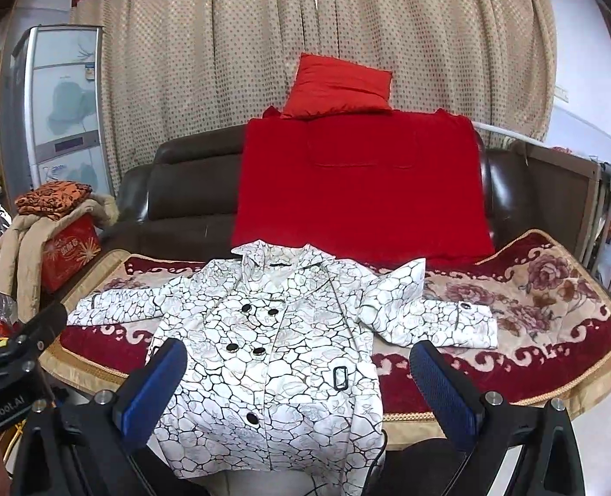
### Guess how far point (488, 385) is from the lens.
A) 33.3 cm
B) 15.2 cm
A)

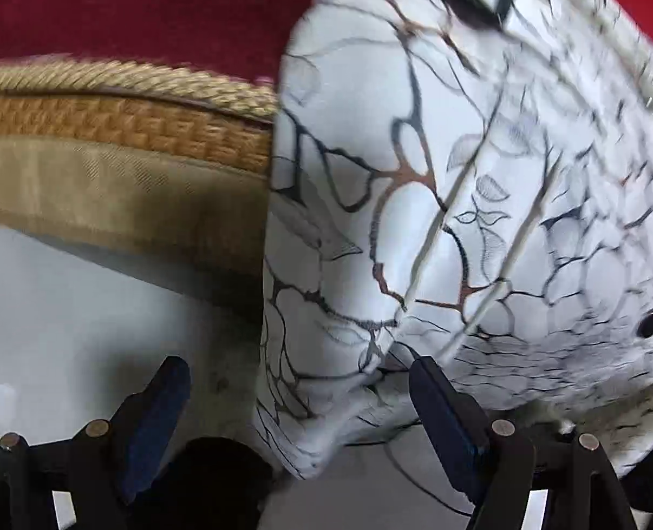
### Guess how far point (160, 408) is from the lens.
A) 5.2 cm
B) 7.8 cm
B)

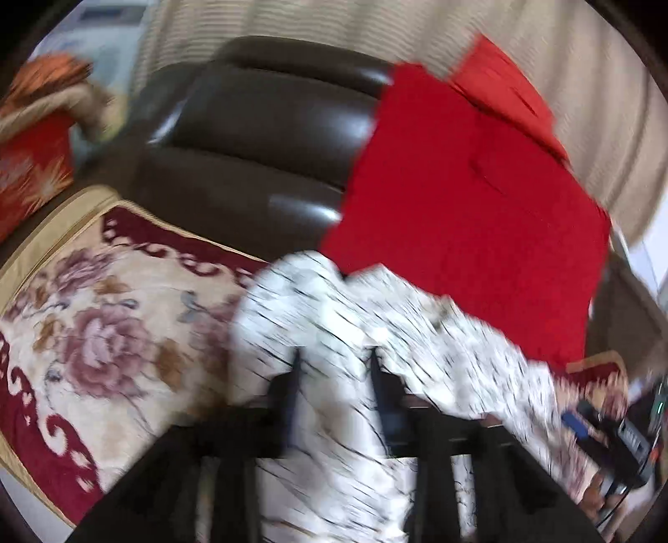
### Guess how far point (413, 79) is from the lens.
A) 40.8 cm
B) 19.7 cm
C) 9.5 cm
A)

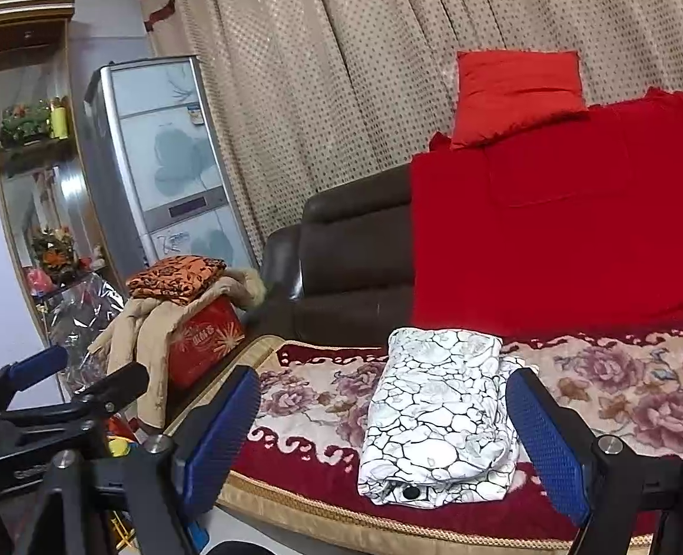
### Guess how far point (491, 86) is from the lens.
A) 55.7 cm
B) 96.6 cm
B)

